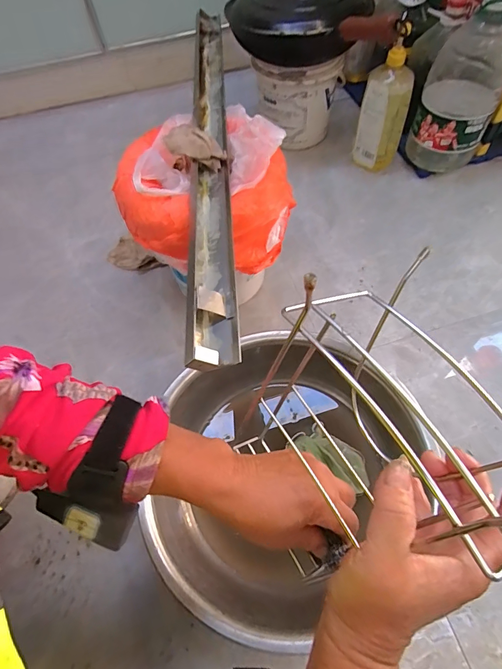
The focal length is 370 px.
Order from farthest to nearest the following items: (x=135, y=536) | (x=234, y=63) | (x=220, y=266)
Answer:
1. (x=234, y=63)
2. (x=135, y=536)
3. (x=220, y=266)

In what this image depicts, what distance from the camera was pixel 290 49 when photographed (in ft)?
2.47

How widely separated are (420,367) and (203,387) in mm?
383

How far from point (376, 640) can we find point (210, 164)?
0.54 meters

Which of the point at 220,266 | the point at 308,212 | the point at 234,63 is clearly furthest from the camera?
the point at 234,63

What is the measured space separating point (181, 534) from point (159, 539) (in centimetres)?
4.7

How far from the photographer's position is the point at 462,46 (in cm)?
72.3

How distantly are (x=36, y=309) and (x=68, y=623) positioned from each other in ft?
1.78

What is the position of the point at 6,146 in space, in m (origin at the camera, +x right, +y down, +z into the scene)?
(-0.706, -0.544, 1.076)

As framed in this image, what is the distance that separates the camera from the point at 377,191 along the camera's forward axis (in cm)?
89.7

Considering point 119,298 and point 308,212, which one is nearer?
point 119,298

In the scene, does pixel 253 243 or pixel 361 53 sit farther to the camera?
pixel 361 53

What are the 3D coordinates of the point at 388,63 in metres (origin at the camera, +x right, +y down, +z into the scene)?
(0.282, -0.556, 0.765)

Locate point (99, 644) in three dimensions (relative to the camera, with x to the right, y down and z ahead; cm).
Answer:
(-19.4, 39.8, 47.8)

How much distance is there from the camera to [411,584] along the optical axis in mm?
187

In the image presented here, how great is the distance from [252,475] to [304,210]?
0.71m

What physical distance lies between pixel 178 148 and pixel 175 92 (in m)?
0.87

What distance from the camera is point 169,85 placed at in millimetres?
1169

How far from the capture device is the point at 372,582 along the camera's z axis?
189 millimetres

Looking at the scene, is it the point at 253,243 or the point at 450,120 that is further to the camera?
the point at 450,120

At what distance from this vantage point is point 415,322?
700mm

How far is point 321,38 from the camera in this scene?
2.339ft

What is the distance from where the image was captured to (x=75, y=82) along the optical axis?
3.649 feet
